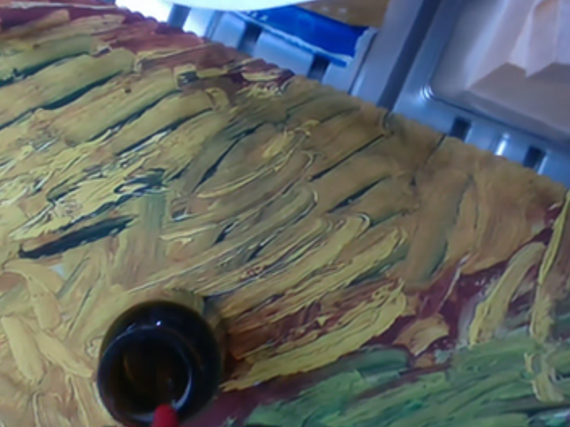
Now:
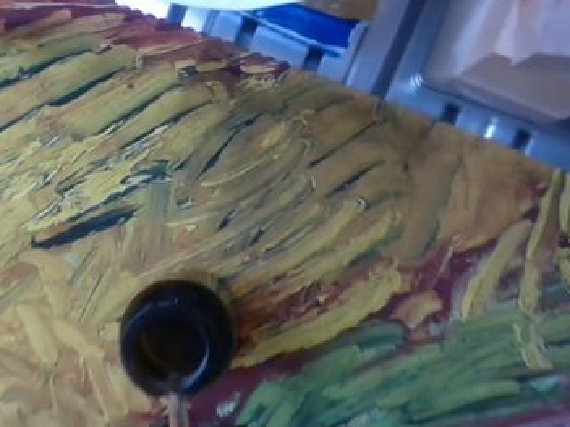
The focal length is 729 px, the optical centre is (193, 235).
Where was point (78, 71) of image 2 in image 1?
[74, 74]
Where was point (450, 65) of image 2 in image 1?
[461, 77]
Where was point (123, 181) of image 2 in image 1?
[117, 190]
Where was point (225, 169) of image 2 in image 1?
[224, 179]
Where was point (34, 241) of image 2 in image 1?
[22, 251]
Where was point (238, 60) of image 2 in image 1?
[240, 67]
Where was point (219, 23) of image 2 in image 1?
[221, 28]
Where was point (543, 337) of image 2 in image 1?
[554, 367]
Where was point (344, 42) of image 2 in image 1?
[350, 51]
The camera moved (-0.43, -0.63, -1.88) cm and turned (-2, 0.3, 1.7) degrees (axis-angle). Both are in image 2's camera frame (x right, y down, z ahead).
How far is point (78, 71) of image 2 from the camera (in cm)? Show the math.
In image 1: (74, 74)
Lens distortion: small
Corrected for the turn = (74, 74) rotated by (2, -0.3, -1.7) degrees = (64, 51)
Shift in y = 51 − 71 = -20 px
Pixels from centre = 51 − 235 = -184 px
Depth = (focal length × move down − pixels from centre × move ahead) ÷ shift = (729 × (-0.63) − (-184) × (-1.88)) ÷ (-20) = (-459.27 − 345.92) ÷ (-20) = -805.19 ÷ (-20) = 40.3 cm
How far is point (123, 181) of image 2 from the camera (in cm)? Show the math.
In image 1: (117, 190)
Lens distortion: small
Corrected for the turn = (117, 190) rotated by (2, -0.3, -1.7) degrees = (111, 167)
Shift in y = 167 − 181 = -14 px
Pixels from centre = 167 − 235 = -68 px
Depth = (focal length × move down − pixels from centre × move ahead) ÷ shift = (729 × (-0.63) − (-68) × (-1.88)) ÷ (-14) = (-459.27 − 127.84) ÷ (-14) = -587.11 ÷ (-14) = 41.9 cm
